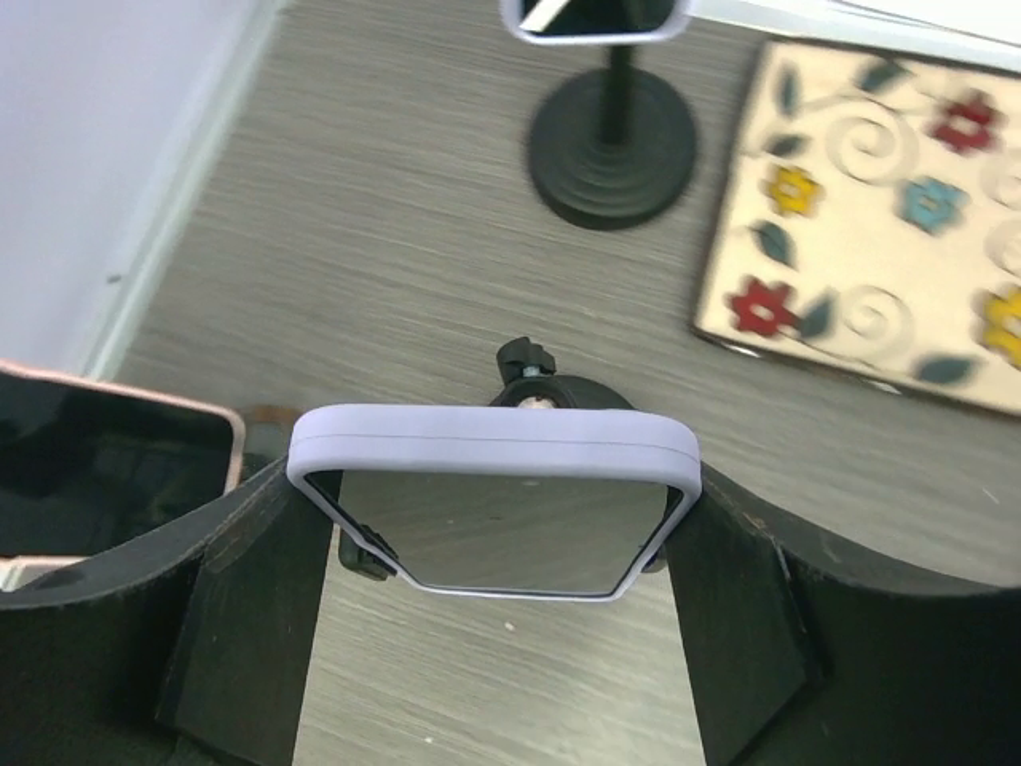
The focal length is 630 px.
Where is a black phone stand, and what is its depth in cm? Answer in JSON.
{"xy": [614, 136], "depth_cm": 38.0}
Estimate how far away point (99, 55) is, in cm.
40.2
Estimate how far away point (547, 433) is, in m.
0.108
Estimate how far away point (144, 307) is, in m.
0.410
